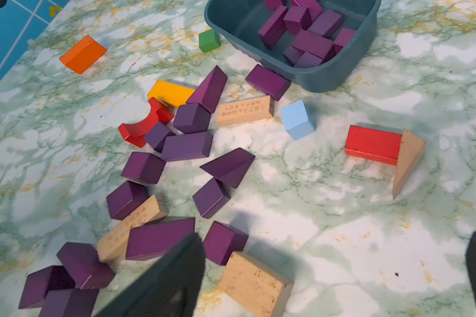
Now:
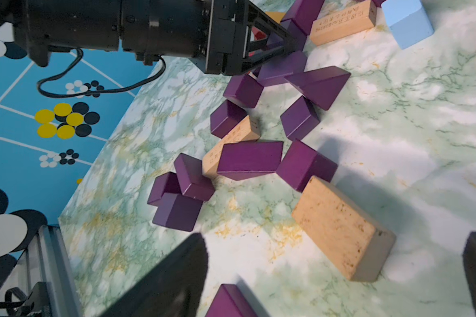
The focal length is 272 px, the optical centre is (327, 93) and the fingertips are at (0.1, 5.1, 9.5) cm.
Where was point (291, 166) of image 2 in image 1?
[213, 245]
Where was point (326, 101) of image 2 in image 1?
[235, 181]
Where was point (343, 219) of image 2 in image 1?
[260, 281]
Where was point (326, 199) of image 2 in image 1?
[246, 269]
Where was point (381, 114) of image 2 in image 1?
[281, 192]
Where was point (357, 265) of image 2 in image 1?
[272, 311]
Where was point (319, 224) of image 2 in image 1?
[241, 288]
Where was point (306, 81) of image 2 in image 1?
[219, 169]
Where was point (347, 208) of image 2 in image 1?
[262, 272]
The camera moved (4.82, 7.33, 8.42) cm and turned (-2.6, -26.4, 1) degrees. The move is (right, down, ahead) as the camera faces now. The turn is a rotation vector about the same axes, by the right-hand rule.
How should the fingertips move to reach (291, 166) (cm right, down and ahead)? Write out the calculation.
Same point in image 1: (213, 245)
Lens distortion: small
With the camera's turn undone = (213, 245) rotated by (2.6, 26.4, -1) degrees = (348, 220)
Disparity in x = 348 - 291 = 57 px
Pixels from centre = 348 - 327 = 21 px
Depth = (focal length * move right - pixels from centre * move ahead) / disparity = (272 * 4.82 - 21 * 8.42) / 57 = (1311.04 - 176.82) / 57 = 1134.22 / 57 = 19.9 cm
Right of the camera ≈ -2.6 cm
Down from the camera ≈ 5.0 cm
From the fingertips = (right, down, depth) - fingertips = (-2.6, 5.0, 19.9) - (0.1, 5.1, 9.5) = (-2.7, -0.1, 10.4) cm
Between the fingers? no
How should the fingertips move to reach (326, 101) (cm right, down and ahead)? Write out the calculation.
Same point in image 1: (235, 181)
Lens distortion: small, but non-square pixels can throw off triangulation
Estimated depth ≈ 24.5 cm
Right of the camera = (x - centre x) * depth / focal length = (326 - 327) * 24.5 / 272 = -0.1 cm
Down from the camera = (y - centre y) * depth / focal length = (101 - 93) * 24.5 / 272 = 0.7 cm
From the fingertips = (right, down, depth) - fingertips = (-0.1, 0.7, 24.5) - (0.1, 5.1, 9.5) = (-0.2, -4.4, 15.0) cm
Between the fingers? no
